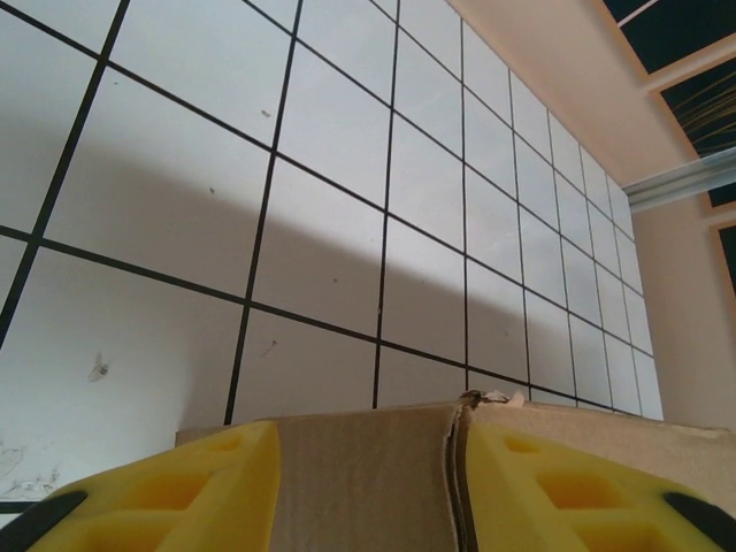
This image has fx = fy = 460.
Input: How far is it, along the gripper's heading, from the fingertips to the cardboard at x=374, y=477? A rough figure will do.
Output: 0.01 m.
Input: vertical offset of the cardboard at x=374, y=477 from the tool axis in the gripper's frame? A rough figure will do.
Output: 0.02 m down.
